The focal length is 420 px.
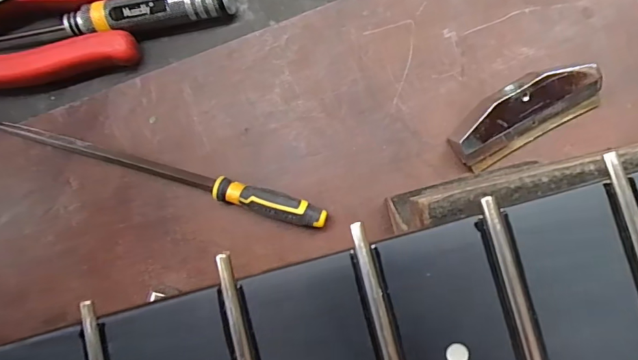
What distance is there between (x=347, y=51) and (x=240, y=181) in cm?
7.7

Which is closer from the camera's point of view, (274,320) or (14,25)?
(274,320)

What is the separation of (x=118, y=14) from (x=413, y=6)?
14.7cm

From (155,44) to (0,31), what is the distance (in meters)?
0.081

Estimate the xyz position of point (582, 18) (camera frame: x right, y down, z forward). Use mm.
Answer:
(116, -71, 182)

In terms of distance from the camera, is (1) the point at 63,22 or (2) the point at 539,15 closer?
(2) the point at 539,15

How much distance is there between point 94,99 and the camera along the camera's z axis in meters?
0.198

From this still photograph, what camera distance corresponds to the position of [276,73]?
0.194 meters

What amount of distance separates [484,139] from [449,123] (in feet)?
0.062

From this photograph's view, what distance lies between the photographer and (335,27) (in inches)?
7.53

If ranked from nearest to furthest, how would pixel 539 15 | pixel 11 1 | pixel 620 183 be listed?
1. pixel 620 183
2. pixel 539 15
3. pixel 11 1

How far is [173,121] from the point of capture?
0.646 ft

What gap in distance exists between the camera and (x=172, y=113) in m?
0.197

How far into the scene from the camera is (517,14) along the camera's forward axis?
0.185 metres

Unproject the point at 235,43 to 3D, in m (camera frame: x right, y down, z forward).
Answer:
(-0.039, -0.064, 0.196)

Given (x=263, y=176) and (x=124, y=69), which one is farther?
(x=124, y=69)

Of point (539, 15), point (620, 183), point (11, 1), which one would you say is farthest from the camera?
point (11, 1)

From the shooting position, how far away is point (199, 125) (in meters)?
0.195

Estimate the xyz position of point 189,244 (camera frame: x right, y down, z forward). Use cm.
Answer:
(-6.2, 3.1, 20.0)

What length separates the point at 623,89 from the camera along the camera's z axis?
17.9 centimetres

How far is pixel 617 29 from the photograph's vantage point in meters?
0.181

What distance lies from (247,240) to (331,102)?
0.075 m

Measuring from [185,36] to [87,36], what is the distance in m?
0.048
